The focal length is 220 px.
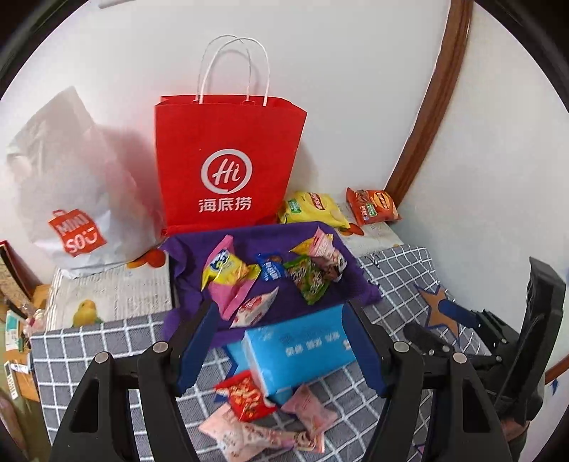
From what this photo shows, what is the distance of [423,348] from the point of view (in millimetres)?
140

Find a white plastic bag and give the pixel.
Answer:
(68, 185)

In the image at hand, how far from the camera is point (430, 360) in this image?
0.065 meters

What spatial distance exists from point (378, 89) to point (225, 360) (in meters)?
0.648

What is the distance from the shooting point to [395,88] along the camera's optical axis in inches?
15.89

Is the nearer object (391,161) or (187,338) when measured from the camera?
(187,338)

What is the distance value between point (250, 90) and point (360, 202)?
1.384 feet

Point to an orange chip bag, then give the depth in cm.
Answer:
(372, 206), 60.0 cm

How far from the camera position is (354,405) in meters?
0.246

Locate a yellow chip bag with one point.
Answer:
[313,208]

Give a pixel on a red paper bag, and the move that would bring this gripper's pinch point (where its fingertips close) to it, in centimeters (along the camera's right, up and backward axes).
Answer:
(228, 167), offset (-8.5, 16.2, -20.0)

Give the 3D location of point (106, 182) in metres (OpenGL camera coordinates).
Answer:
(-0.245, 0.090, -0.225)

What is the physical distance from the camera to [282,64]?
0.304 metres

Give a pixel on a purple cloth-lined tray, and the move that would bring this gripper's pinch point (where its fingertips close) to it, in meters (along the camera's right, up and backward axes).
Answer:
(345,290), offset (0.121, -0.048, -0.261)

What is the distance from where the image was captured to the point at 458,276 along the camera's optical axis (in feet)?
1.644

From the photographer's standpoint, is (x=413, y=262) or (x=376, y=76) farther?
(x=413, y=262)

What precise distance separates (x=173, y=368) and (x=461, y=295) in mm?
744

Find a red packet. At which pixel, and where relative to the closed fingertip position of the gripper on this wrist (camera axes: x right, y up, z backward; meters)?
(245,395), offset (-0.042, -0.146, -0.089)

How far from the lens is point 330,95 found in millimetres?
387

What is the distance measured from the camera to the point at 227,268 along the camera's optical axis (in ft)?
1.011

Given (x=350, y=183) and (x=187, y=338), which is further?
(x=350, y=183)

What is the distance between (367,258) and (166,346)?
1.554 feet

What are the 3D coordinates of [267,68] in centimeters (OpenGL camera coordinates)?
(-2.4, 32.8, -30.2)
